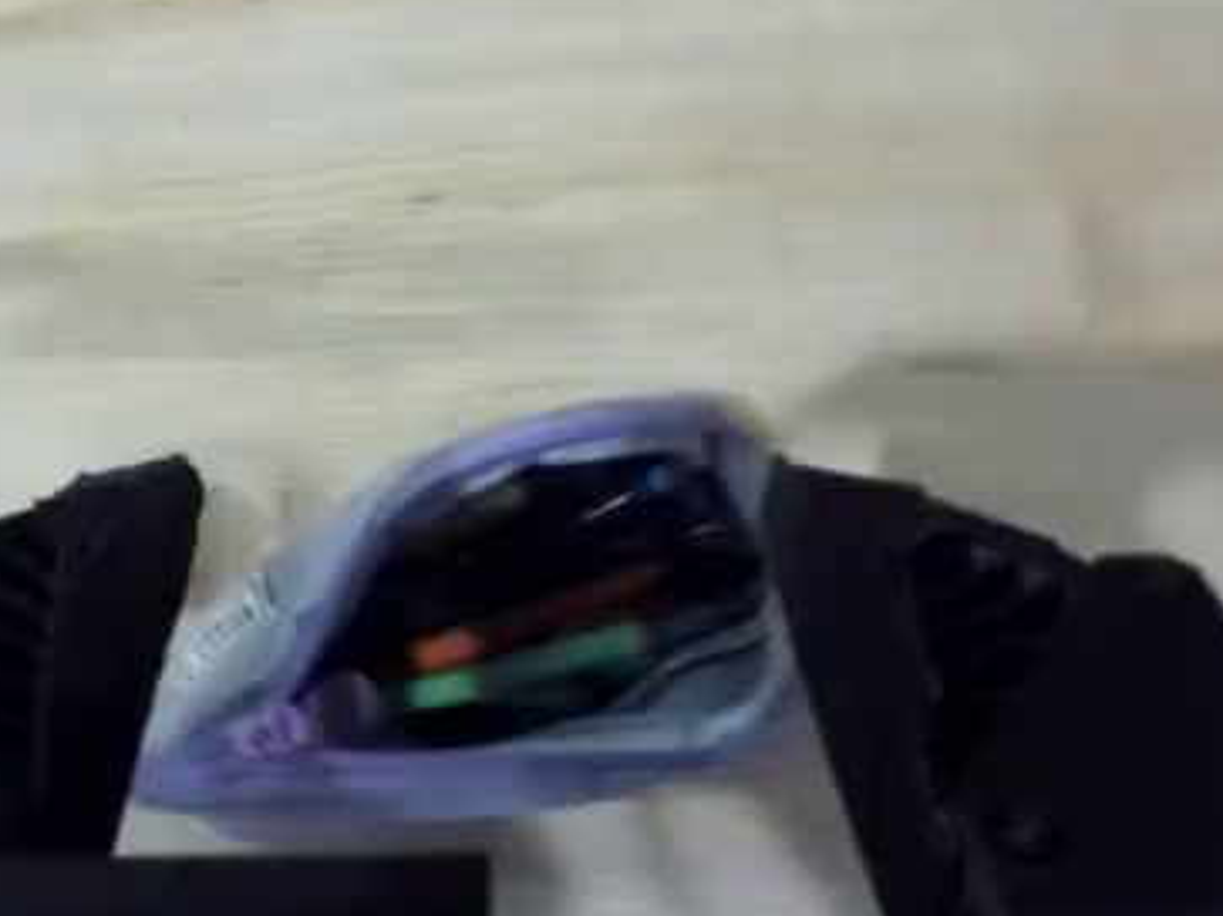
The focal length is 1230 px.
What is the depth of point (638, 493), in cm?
35.1
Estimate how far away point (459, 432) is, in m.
0.409
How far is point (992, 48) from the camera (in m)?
0.363
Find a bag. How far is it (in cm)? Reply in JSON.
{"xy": [500, 655], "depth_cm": 35.9}
